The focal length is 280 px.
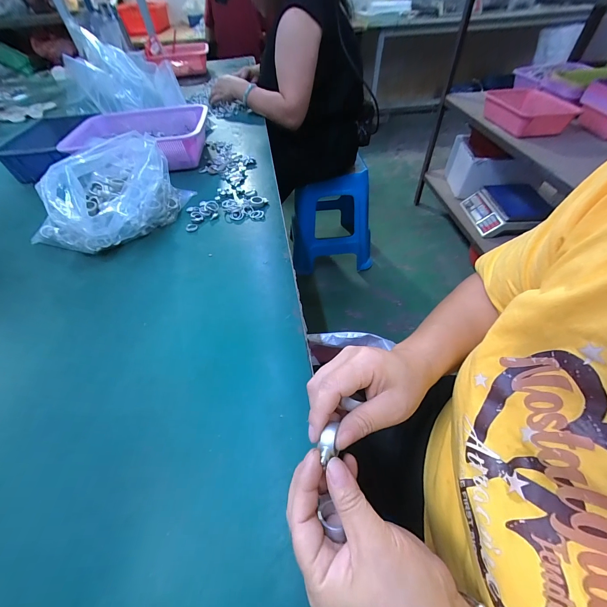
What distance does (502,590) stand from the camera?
0.504ft

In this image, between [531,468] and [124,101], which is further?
[124,101]

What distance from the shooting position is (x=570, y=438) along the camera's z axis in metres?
0.158

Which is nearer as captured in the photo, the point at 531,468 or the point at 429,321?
the point at 531,468

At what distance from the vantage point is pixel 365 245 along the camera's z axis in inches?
52.92

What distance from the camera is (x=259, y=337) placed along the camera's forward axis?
1.147ft

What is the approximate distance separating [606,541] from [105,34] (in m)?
1.910

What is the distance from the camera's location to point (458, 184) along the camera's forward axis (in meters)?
1.323

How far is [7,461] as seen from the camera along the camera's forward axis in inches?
10.47

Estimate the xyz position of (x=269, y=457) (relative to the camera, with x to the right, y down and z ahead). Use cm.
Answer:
(-3.2, 14.5, 26.3)

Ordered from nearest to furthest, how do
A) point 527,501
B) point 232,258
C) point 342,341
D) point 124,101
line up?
point 527,501, point 232,258, point 342,341, point 124,101

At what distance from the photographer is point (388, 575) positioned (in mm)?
152

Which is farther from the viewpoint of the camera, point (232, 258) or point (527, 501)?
point (232, 258)

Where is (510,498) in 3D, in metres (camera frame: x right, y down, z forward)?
(0.130, 0.123, 0.175)

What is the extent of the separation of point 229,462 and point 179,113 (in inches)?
33.12

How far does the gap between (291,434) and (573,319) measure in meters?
0.237

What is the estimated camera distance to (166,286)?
420mm

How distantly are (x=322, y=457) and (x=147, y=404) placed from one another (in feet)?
0.677

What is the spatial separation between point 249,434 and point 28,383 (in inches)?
10.66

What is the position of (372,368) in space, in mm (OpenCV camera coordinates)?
(55, 51, 221)

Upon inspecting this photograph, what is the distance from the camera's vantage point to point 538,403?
184 mm

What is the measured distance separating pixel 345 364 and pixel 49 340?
386 millimetres

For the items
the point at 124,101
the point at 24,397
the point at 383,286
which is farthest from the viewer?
the point at 383,286
